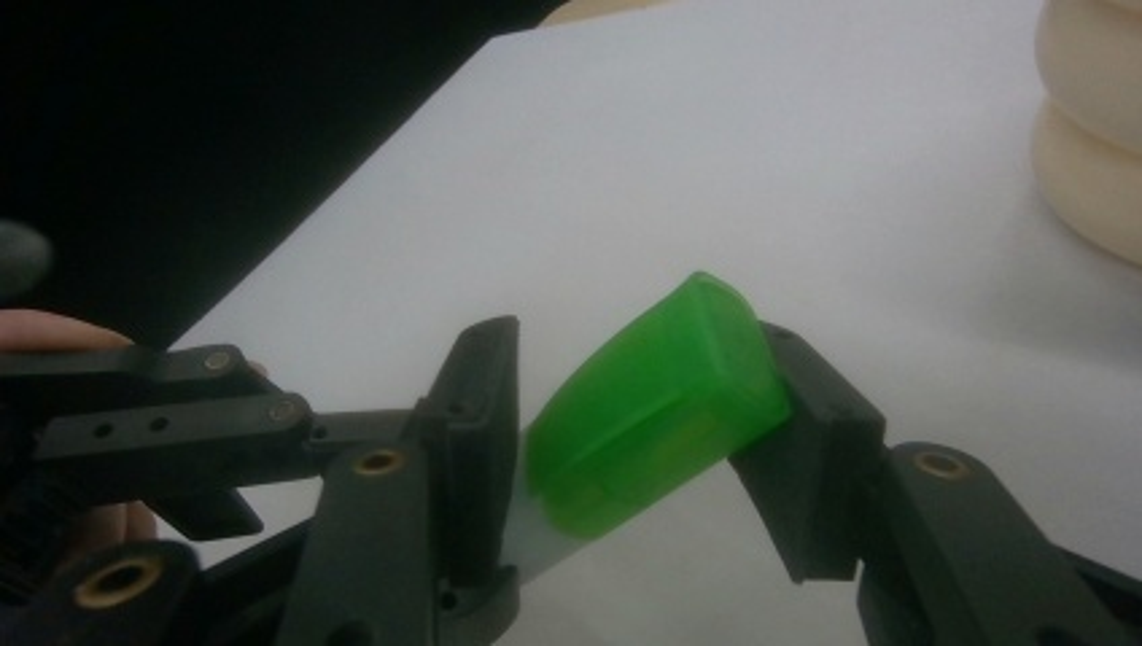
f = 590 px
true width of the green cap - 23 millimetres
the green cap depth - 77 millimetres
the green cap end-to-end length - 43 millimetres
